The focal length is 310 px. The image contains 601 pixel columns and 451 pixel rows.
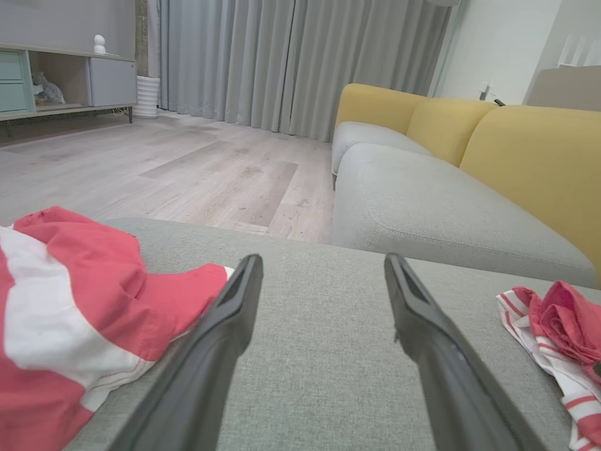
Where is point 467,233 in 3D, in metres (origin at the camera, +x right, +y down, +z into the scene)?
(0.355, 0.016, 0.623)

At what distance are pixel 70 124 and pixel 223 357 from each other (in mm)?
2887

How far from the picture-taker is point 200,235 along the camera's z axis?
39.4 cm

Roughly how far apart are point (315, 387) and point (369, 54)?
12.091 feet

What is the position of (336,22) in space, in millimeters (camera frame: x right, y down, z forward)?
(374, -2095, 3177)

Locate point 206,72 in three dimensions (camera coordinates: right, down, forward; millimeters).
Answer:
(-1022, -1683, 3476)

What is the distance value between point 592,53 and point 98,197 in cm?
241.6

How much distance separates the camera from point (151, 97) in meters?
2.918

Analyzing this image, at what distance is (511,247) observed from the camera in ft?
1.998

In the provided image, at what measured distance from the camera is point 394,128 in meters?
2.684

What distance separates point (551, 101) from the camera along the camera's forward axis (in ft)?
4.541

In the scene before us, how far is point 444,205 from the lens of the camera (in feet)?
2.351

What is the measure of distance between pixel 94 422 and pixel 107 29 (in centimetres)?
335.9

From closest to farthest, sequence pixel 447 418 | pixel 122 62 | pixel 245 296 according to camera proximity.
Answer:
pixel 447 418 → pixel 245 296 → pixel 122 62

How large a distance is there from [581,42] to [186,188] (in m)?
2.082

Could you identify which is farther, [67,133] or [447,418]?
[67,133]

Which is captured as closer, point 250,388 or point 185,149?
point 250,388

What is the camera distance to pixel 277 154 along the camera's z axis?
2569mm

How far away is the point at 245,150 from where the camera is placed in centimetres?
250.2

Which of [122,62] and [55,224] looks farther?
[122,62]

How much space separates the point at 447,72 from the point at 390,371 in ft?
10.824

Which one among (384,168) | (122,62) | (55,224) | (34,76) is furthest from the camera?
(122,62)

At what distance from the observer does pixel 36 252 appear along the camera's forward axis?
247 mm
